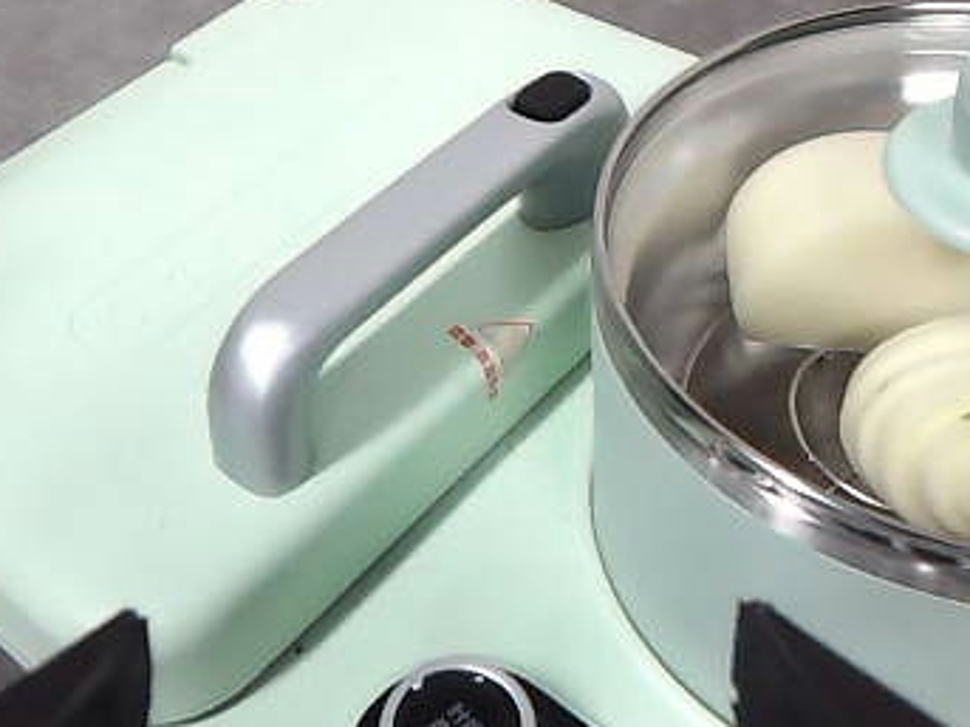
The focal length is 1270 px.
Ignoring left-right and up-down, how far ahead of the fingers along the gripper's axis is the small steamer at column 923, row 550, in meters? 0.078m.
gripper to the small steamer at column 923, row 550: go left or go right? Right.
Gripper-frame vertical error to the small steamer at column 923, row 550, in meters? Down: 0.035m.
